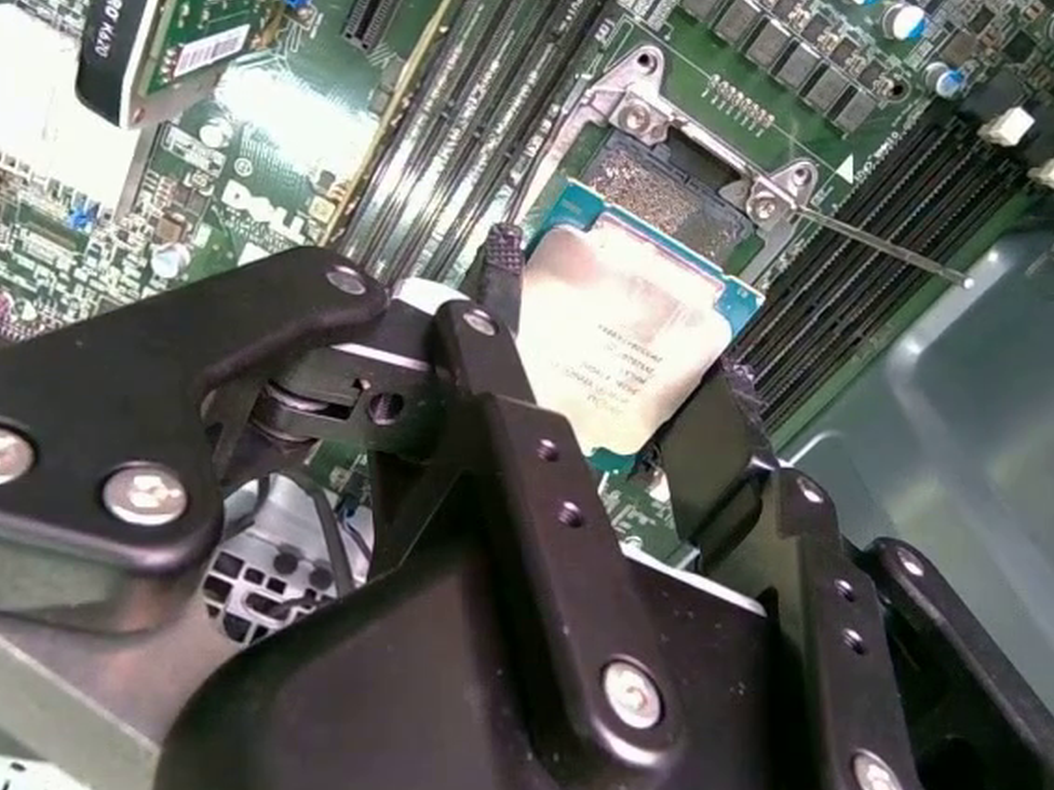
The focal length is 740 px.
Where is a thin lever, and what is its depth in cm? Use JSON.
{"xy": [907, 256], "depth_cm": 22.4}
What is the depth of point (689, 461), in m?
0.144
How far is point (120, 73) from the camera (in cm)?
13.8
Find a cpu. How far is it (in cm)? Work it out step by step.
Location: (637, 332)
Opposite edges: (523, 277), (694, 391)
Apparent span = √((694 − 523)² + (391 − 277)²) = 206 px
Real span ≈ 4.2 cm
Depth = focal length × real span ÷ apparent span = 740 × 4.2 ÷ 206 = 15.1 cm
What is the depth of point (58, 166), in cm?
21.1
